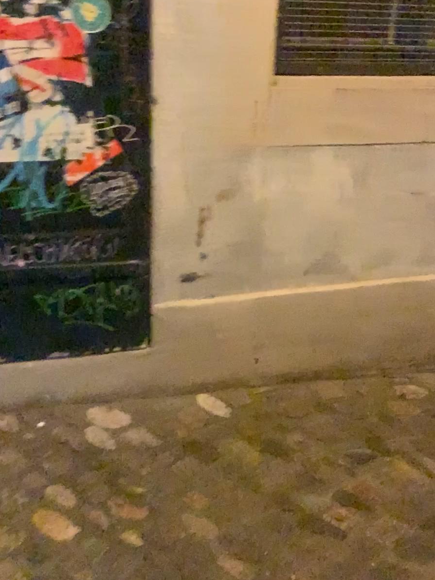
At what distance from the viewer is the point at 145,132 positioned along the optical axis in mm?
2066

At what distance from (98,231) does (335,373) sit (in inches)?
36.3

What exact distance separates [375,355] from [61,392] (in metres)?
1.03

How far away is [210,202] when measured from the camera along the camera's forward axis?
7.20ft

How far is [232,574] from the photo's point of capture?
1.70 m

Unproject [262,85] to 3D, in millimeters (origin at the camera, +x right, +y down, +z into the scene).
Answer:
(121, -556, 2141)

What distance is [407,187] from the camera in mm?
2405

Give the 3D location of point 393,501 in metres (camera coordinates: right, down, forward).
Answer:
(0.45, 0.54, 1.97)

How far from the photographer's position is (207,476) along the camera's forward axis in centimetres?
201

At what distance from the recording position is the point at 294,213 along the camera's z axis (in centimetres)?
230

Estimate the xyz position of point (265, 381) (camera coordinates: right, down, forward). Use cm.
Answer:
(15, 29, 244)

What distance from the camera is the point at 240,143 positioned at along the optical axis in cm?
217

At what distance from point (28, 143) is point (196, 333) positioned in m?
0.73

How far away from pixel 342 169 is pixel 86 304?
842mm

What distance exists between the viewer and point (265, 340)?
2.40 metres

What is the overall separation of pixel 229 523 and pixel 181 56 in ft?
3.87

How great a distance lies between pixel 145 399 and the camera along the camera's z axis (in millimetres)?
2294
